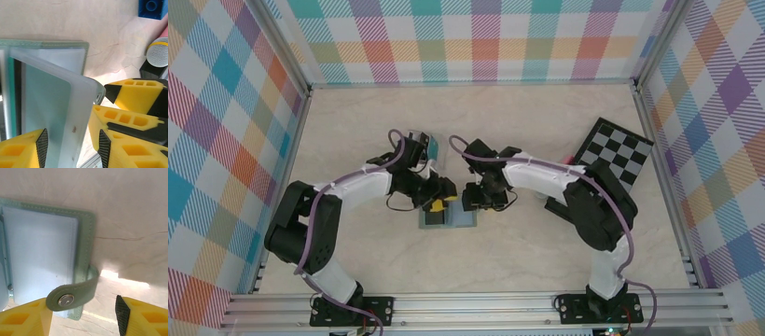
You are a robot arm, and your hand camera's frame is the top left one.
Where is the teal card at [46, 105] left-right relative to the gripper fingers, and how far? Left by 2 cm
